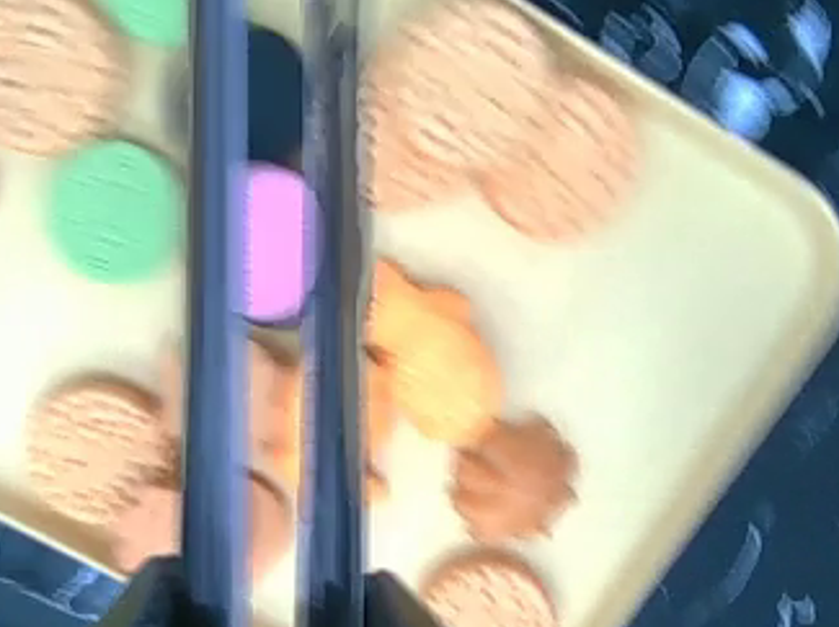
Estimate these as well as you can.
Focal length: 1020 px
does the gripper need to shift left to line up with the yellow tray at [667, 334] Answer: No.
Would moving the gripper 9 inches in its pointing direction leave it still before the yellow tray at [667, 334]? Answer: No.
